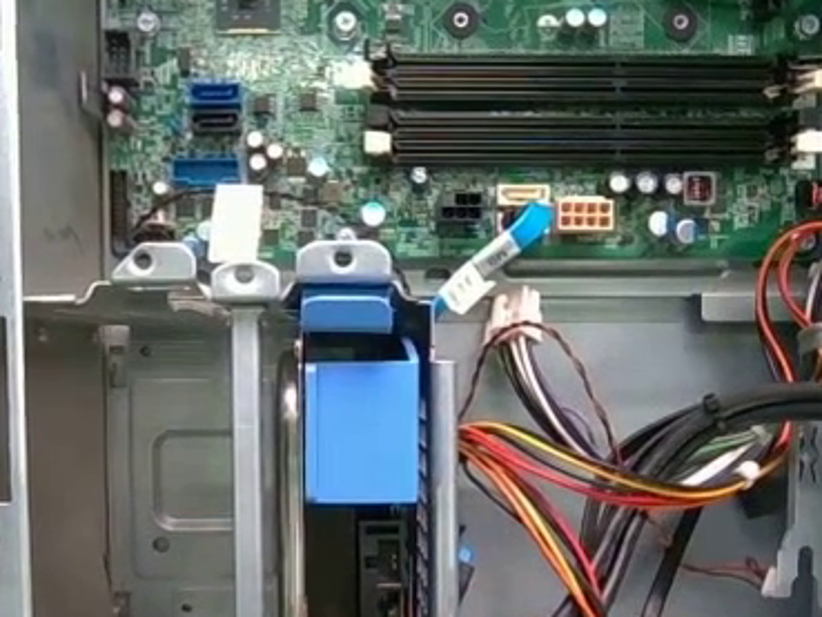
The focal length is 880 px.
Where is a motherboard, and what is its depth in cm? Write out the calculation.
Location: (431, 41)
Edges: (103, 55), (816, 55)
Span in pixels = 816 - 103 = 713 px
Real span ≈ 24.6 cm
Distance from the camera = focal length * real span / span in pixels = 880 * 24.6 / 713 = 30.4 cm
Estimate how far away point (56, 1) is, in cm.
25.8
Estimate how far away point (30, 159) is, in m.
0.23
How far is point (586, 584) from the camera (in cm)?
25.7
